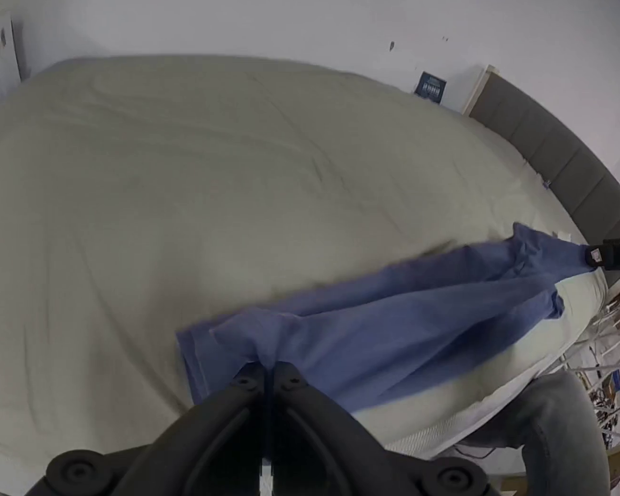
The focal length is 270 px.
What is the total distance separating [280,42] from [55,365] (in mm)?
1178

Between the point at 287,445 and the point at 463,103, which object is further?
the point at 463,103

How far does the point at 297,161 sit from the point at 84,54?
109.7cm

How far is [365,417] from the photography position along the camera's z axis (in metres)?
0.200

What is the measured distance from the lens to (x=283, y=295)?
0.246 meters

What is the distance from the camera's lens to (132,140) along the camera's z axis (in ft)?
1.052

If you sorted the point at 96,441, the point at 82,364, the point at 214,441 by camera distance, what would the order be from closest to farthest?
the point at 214,441
the point at 96,441
the point at 82,364

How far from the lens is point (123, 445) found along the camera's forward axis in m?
0.125

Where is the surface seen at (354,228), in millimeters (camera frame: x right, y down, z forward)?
(55, -24, 331)

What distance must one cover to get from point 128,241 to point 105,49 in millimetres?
1070

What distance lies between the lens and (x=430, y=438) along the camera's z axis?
7.88 inches

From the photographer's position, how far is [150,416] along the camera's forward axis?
5.70 inches

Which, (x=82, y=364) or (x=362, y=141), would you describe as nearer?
(x=82, y=364)

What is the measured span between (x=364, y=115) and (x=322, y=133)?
0.219 m

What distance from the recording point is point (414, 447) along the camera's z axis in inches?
7.56

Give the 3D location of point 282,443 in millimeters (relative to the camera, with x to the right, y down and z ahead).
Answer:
(-7, 68, 77)

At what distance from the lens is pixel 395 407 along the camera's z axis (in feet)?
0.699

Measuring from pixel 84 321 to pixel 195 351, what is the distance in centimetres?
10.7

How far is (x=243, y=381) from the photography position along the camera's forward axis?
0.089 metres

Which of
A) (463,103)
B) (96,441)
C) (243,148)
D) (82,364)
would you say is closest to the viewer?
(96,441)

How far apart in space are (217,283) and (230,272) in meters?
0.017

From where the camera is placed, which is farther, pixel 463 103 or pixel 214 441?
pixel 463 103

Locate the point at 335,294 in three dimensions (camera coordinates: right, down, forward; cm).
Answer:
(2.5, 4.3, 24.8)
